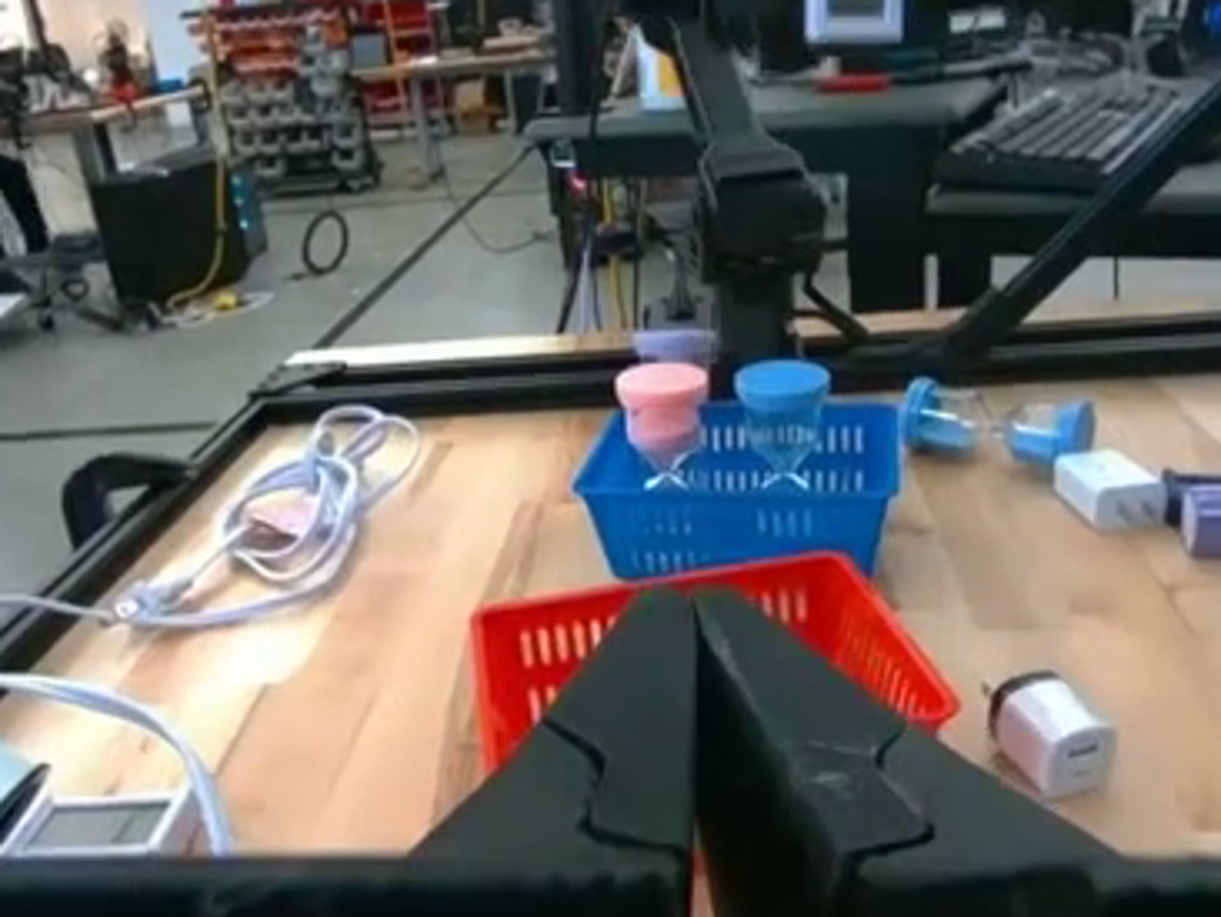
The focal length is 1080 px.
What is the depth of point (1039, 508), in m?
0.57
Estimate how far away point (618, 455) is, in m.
0.56
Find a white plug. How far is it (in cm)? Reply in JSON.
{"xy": [1109, 485], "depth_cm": 53.8}
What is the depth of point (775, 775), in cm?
7.3
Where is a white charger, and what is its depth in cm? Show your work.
Location: (1059, 745)
Opposite edges: (1019, 767), (1082, 703)
Span in the image = sqrt((1082 - 1019)^2 + (767 - 703)^2) = 90 px
Real span ≈ 3.2 cm
Distance from the camera = focal length * real span / span in the image = 1080 * 3.2 / 90 = 38.4 cm
